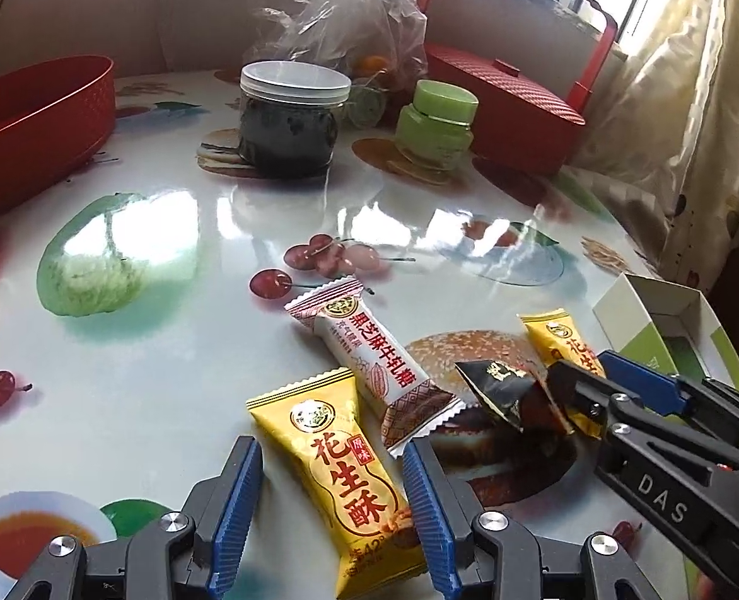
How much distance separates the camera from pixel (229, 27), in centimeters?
35.0 centimeters
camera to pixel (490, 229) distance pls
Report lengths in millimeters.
258 millimeters
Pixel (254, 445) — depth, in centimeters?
10.7 centimeters
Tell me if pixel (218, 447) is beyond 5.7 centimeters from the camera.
Yep
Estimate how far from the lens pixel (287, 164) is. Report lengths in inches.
9.3 inches
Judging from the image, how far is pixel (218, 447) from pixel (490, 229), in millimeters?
219 millimeters
